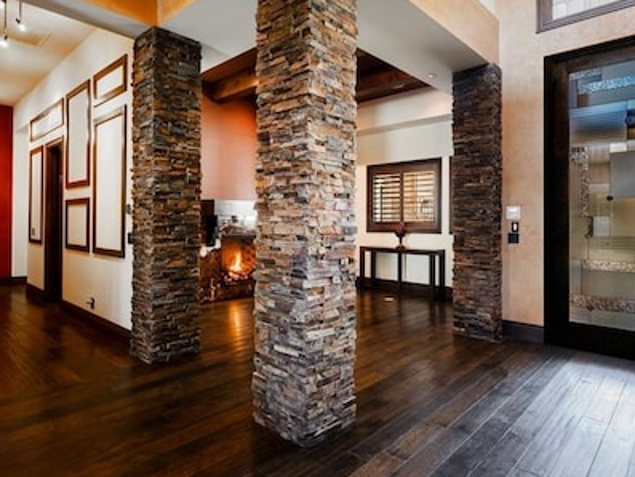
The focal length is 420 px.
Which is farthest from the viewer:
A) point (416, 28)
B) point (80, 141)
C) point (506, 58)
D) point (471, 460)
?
point (80, 141)

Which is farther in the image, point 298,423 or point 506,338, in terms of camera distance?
point 506,338

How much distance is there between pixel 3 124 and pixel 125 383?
738cm

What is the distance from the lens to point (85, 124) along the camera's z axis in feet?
17.2

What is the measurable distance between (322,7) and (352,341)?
6.63 ft

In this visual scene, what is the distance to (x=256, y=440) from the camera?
2508mm

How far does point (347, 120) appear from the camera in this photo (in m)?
2.58

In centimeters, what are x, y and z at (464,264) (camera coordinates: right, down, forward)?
(162, 28, 454)

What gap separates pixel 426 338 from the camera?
4456mm

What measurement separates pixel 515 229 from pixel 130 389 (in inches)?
153

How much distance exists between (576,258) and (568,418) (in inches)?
74.8

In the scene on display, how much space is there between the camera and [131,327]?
4136 mm

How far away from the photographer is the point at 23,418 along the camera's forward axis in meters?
2.82

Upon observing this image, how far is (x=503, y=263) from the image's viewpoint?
452 centimetres

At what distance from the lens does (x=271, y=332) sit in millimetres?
2595

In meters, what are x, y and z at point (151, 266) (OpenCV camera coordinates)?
(-1.44, 0.23, 3.77)

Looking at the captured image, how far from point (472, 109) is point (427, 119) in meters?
2.12

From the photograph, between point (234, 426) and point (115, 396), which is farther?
point (115, 396)

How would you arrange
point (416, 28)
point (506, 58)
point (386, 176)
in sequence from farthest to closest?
point (386, 176) > point (506, 58) > point (416, 28)

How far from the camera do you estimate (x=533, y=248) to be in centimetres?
431

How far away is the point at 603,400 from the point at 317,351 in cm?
217

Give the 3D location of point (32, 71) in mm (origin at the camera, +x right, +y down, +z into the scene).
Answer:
(-4209, -2499, 6357)
